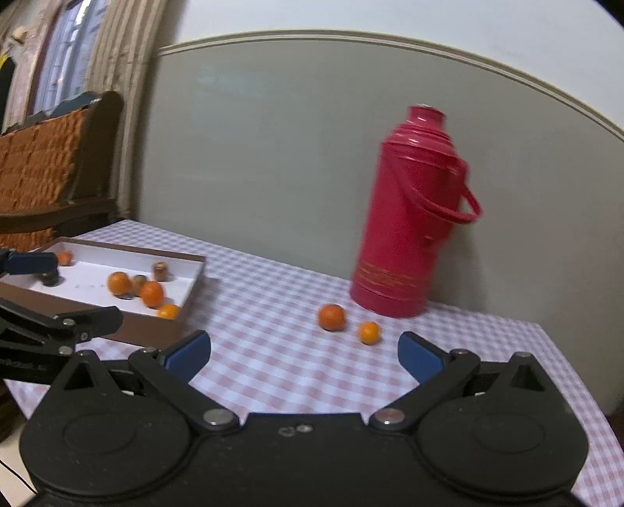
Does the small fruit @ column 332, row 317 have a width larger than 80 millimetres? Yes or no?
Answer:
no
What's the z-distance of the smaller smooth orange fruit @ column 369, row 333 from the camera? Use millimeters. A rough figure will do. Say it as you would aloud.
Answer:
three hundred ninety-one millimetres
